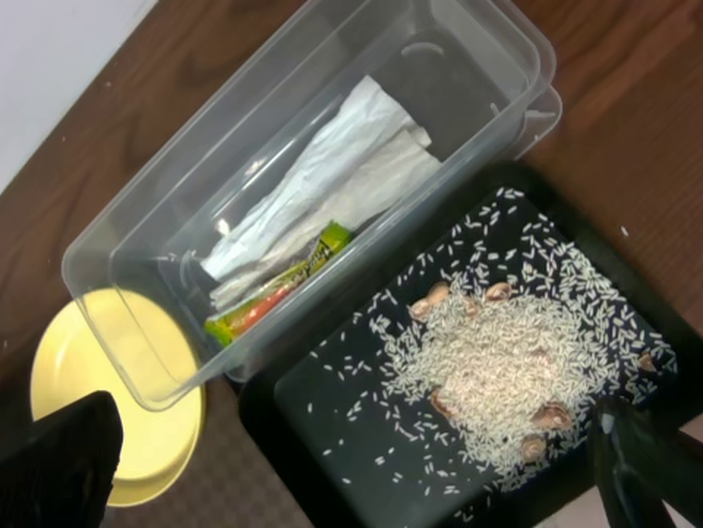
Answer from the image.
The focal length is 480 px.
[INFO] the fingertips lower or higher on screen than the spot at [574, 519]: higher
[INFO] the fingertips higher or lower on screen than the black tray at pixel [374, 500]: higher
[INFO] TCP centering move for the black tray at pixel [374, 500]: right 2 centimetres, down 24 centimetres
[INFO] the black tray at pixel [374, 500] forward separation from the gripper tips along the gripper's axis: 18 centimetres
